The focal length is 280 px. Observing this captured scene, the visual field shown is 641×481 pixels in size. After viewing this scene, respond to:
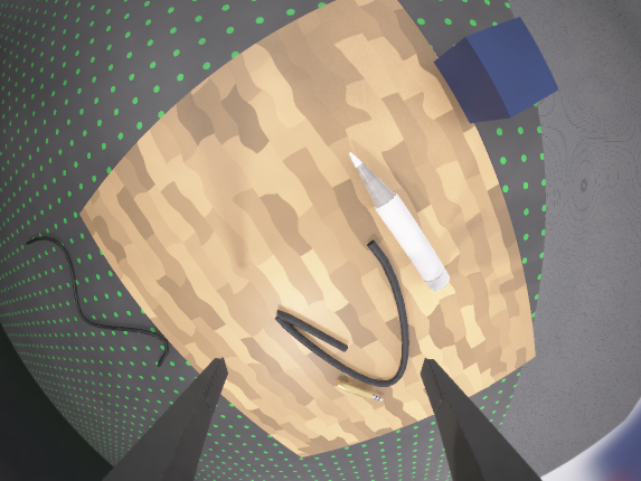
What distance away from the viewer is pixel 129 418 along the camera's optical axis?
0.822 feet

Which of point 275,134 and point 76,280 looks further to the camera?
point 76,280

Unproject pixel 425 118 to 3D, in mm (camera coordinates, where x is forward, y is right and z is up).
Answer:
(141, 61, 71)

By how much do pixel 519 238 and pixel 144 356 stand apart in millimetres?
331

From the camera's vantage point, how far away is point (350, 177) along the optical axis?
153 millimetres

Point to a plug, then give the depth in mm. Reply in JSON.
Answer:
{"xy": [357, 390], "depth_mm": 196}

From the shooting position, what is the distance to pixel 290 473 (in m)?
0.266

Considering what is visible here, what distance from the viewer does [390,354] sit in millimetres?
192

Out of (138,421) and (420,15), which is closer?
(420,15)

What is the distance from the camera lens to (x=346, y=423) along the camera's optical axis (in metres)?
0.221

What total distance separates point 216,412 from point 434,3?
0.382 meters

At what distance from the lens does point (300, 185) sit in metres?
0.156

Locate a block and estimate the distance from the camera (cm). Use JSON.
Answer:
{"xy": [497, 72], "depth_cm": 9.2}

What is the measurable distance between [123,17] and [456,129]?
0.813 ft

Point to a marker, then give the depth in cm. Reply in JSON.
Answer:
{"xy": [404, 228], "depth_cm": 14.6}

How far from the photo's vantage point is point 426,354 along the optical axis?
19.2 cm

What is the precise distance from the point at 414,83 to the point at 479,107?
4.0 cm

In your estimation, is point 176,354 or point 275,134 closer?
point 275,134

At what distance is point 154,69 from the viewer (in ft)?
0.439

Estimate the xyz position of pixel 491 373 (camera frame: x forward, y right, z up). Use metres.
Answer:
(0.201, 0.160, -0.122)
